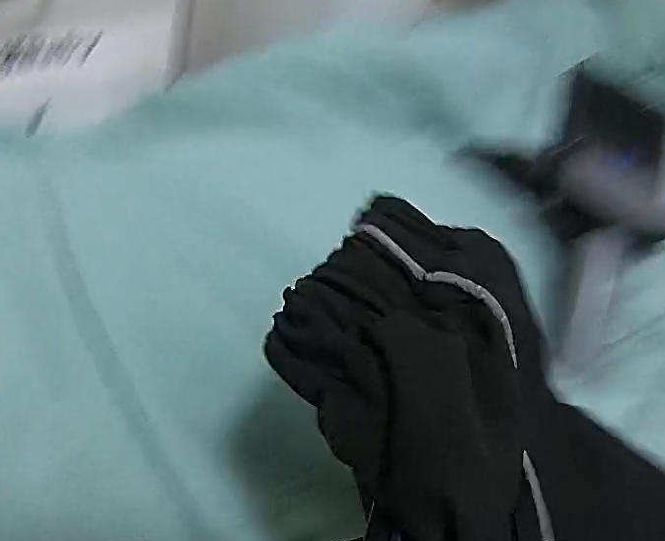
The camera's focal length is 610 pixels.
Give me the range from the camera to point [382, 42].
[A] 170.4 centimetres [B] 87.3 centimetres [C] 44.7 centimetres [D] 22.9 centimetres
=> [C]
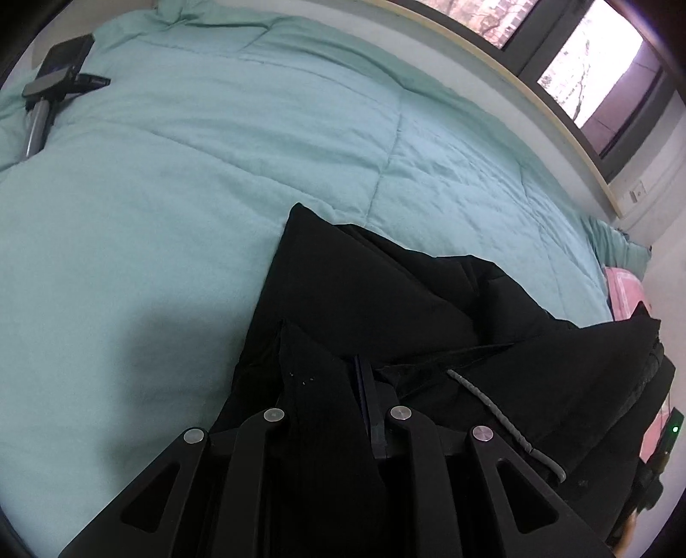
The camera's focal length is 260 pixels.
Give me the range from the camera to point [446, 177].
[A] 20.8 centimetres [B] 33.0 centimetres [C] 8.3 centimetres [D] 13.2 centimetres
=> [B]
